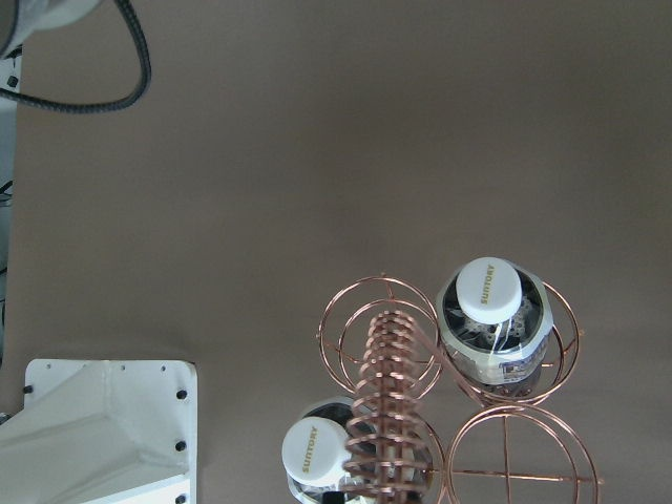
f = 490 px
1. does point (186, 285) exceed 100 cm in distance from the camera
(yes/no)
No
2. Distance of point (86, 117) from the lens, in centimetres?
68.0 cm
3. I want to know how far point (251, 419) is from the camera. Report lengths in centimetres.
55.8 cm
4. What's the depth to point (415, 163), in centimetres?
51.7 cm
